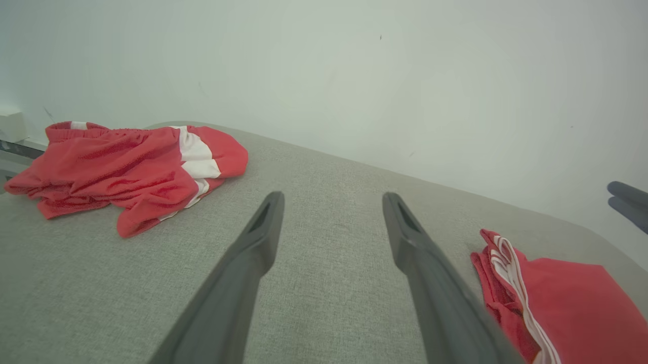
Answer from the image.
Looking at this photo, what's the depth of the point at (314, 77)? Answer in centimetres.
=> Approximately 60.5 centimetres.
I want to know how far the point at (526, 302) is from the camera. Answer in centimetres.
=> About 23.6 centimetres from the camera.
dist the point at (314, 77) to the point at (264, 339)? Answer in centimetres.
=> About 55.5 centimetres, straight-line.
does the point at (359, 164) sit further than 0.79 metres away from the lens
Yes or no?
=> no
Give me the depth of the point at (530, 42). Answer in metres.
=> About 0.548 metres from the camera.
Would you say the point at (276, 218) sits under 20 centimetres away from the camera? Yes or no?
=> yes
